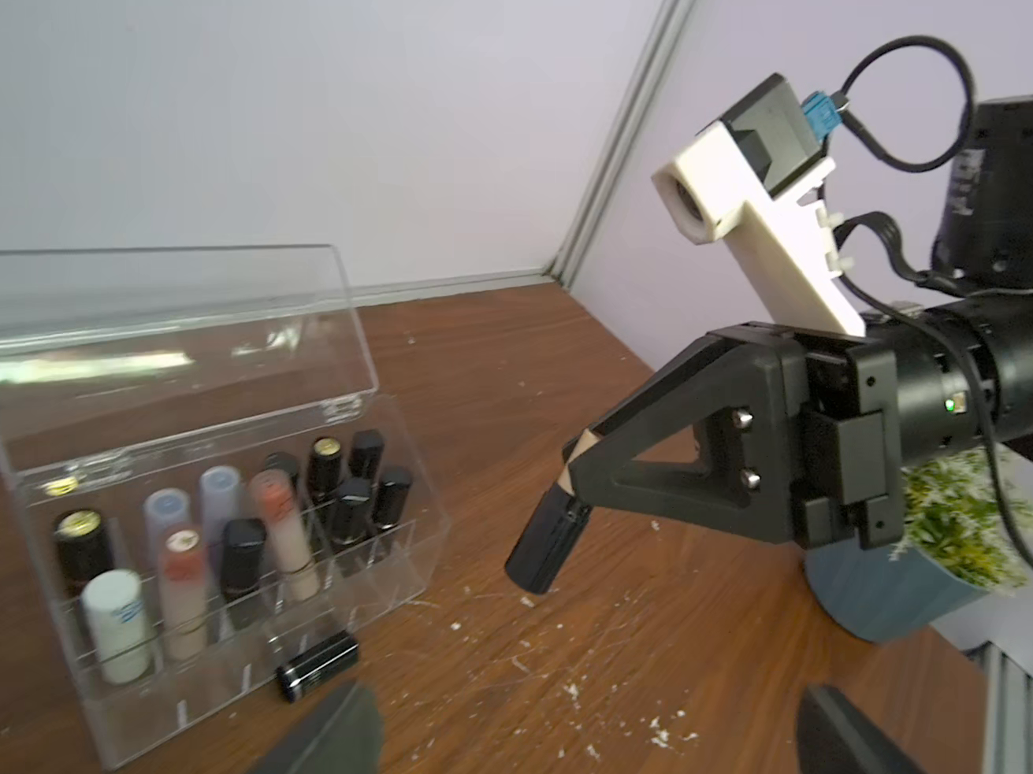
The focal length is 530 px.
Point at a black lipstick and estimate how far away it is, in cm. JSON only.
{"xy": [548, 547], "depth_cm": 20.4}
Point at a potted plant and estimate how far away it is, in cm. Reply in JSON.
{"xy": [888, 593], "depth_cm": 47.0}
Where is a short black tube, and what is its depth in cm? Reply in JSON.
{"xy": [317, 664], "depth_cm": 30.5}
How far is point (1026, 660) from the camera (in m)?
0.57
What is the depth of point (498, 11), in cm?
51.4
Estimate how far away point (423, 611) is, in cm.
36.4
